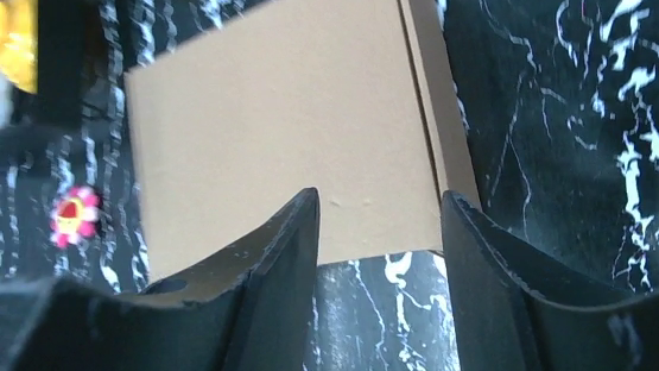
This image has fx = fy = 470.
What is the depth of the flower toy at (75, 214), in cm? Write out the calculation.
True span: about 6.3 cm
Edge pixels: (75, 187), (75, 243)
Span in the image = 243 - 187 = 56 px
Depth = focal length * true span / span in the image = 470 * 6.3 / 56 = 52.9 cm
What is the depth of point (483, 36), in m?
0.312
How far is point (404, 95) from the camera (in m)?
0.270
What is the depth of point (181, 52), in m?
0.362
